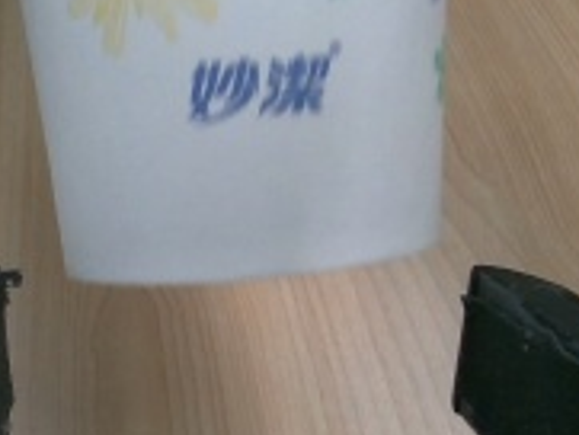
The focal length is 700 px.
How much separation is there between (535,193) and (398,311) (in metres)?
0.07

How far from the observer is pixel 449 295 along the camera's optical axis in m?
0.23

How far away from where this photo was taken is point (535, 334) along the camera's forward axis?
0.283ft

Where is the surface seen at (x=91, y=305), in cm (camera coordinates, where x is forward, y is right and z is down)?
(22.1, -6.5, 2.9)

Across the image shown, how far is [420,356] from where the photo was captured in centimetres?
21.2

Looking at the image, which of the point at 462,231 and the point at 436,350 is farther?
the point at 462,231

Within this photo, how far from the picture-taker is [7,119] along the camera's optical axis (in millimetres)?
276

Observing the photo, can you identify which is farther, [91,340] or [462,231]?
[462,231]

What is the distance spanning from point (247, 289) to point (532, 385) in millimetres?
146

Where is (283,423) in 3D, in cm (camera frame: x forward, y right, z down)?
(19.7, -0.2, 5.9)

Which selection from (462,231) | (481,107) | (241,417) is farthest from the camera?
(481,107)

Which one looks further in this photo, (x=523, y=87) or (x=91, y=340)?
(x=523, y=87)

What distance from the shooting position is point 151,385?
0.667ft

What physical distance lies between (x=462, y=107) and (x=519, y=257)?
0.232ft

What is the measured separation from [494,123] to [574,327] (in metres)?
0.20

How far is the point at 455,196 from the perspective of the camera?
252mm

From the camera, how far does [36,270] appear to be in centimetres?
22.9

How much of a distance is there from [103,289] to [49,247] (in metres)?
0.03

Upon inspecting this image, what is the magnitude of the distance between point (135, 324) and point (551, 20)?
0.707 ft

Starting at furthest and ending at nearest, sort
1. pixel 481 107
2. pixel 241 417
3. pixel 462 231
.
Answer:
1. pixel 481 107
2. pixel 462 231
3. pixel 241 417

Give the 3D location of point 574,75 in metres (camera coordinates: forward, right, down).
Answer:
(0.292, 0.107, -0.054)

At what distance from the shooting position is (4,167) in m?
0.26

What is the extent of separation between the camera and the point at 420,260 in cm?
23.5
